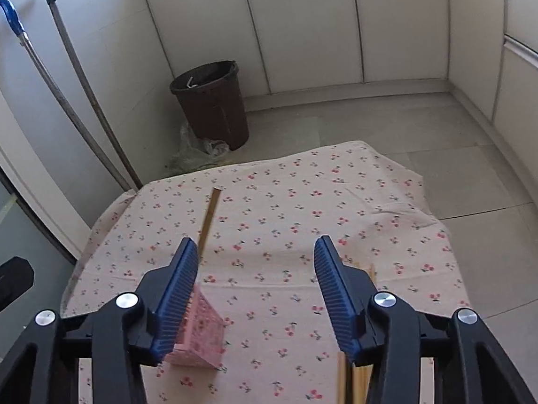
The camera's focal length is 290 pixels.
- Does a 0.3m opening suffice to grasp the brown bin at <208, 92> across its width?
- Yes
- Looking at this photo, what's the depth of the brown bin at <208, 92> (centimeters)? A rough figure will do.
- The camera is 91cm from the brown bin at <208, 92>.
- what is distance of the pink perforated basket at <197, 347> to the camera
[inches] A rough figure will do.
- About 10in.
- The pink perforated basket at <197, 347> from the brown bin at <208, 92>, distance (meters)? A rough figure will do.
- About 0.80m, straight-line.
